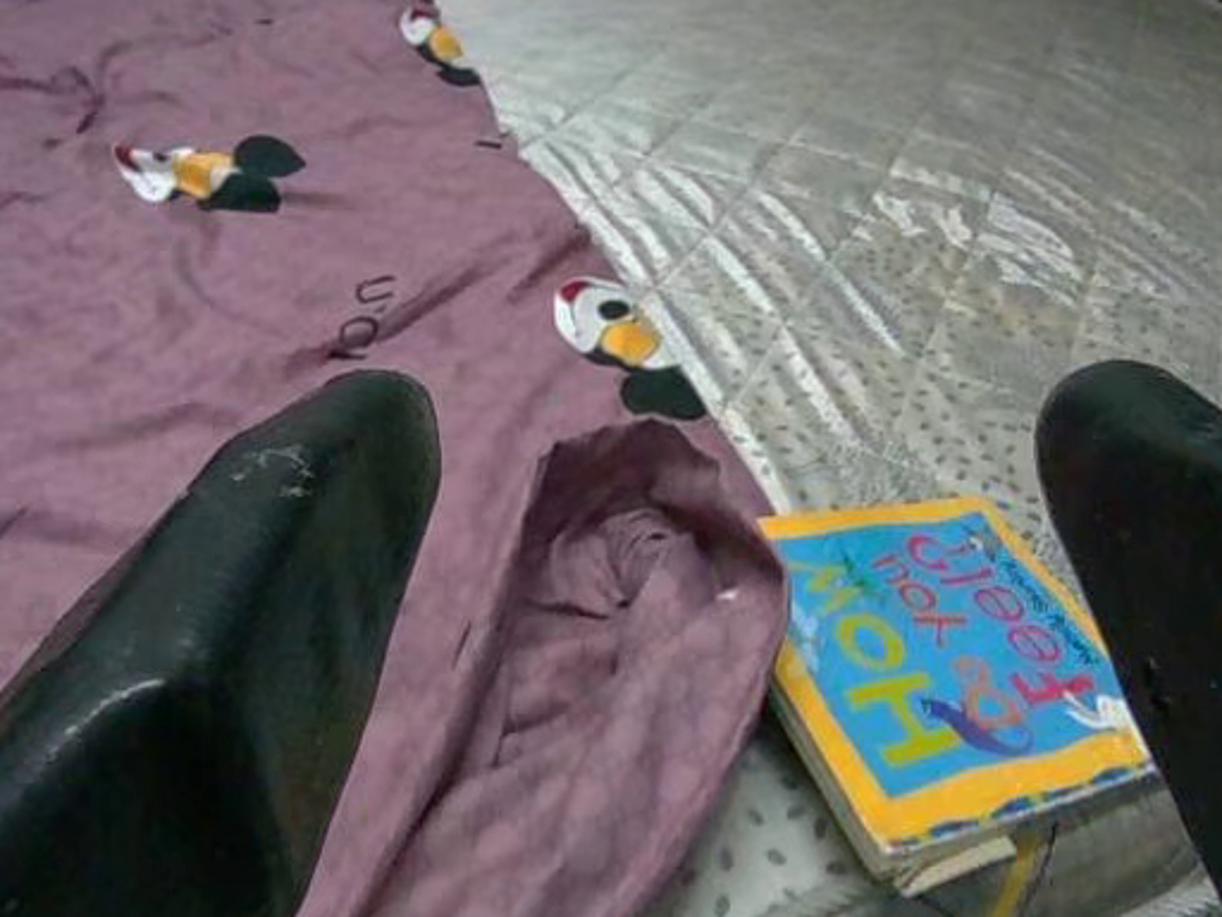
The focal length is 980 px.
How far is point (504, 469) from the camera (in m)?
0.488
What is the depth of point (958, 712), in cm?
40.5
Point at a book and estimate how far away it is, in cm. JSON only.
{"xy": [951, 708], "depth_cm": 40.5}
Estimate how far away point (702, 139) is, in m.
0.875
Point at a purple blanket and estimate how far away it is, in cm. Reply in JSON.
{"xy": [204, 194], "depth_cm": 66.5}
